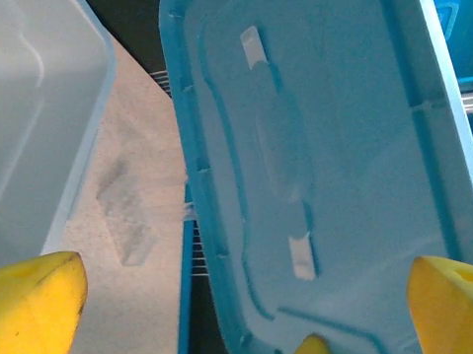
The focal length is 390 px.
The side of the gripper that the lid at x=319, y=124 is on is the right.
Along the gripper's pointing direction, the lid at x=319, y=124 lies ahead of the fingertips by 12.4 centimeters.
